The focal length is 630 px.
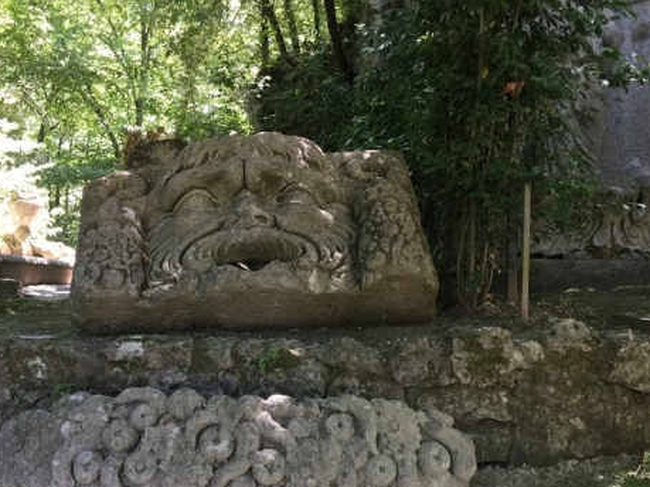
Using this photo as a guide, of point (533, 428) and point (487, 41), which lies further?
point (487, 41)

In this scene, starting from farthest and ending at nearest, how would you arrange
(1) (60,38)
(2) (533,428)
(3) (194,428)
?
(1) (60,38) > (2) (533,428) > (3) (194,428)

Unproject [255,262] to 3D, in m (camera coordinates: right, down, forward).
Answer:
(-0.36, 0.10, 3.27)

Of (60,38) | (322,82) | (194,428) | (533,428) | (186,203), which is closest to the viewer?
(194,428)

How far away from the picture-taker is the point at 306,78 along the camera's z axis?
8.47 metres

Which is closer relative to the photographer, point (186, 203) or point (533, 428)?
point (533, 428)

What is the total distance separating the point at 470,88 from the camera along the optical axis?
11.5ft

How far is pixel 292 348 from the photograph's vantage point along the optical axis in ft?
8.90

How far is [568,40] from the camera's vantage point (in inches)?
142

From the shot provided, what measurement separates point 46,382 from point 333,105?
17.7 feet

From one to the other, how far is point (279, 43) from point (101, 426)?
8.43 m

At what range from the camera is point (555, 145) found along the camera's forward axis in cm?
495

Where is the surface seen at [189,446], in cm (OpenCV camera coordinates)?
(-49, 74, 225)

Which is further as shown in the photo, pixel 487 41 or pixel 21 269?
pixel 21 269

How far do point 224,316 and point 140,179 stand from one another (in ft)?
3.45

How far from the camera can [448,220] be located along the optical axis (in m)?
3.76

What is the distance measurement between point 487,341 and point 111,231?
6.23ft

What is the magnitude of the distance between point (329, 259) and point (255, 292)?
40 centimetres

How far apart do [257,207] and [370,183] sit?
0.66 meters

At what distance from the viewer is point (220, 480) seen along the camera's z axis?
219 centimetres

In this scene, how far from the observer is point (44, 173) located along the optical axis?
15215mm

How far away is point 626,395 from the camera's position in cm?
288

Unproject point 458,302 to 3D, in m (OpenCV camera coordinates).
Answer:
(0.77, 0.34, 3.71)
